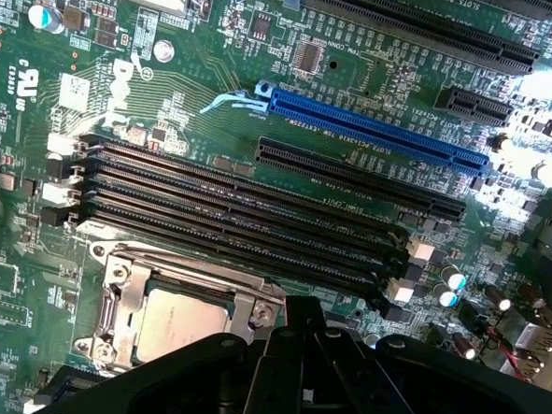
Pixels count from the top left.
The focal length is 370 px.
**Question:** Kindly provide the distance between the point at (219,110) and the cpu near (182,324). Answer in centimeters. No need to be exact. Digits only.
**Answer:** 10

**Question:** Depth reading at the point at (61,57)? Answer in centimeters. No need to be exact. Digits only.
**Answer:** 15

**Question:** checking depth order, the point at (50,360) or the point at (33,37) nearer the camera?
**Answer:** point at (33,37)

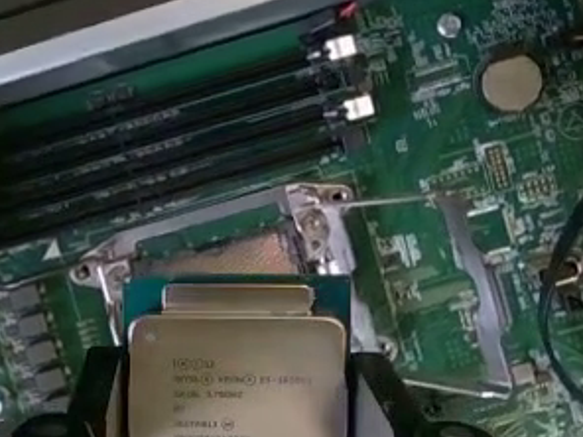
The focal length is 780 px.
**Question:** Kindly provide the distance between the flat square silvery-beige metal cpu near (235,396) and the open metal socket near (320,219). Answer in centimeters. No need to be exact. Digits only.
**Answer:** 14

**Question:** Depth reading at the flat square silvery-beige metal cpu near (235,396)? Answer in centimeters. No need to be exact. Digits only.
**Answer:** 14

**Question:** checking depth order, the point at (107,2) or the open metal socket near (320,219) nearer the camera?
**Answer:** point at (107,2)

